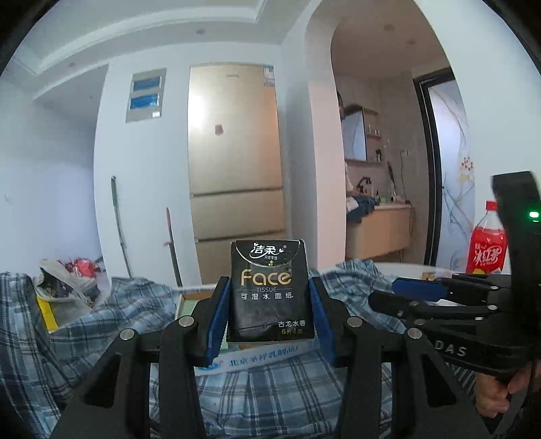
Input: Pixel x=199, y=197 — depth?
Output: around 1055 millimeters
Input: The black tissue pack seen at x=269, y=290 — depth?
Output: around 111 millimeters
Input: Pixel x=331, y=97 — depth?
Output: around 1241 millimeters
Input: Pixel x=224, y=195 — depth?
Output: around 1089 millimeters
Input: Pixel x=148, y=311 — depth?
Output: around 328 millimeters
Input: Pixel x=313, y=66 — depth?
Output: around 1164 millimeters
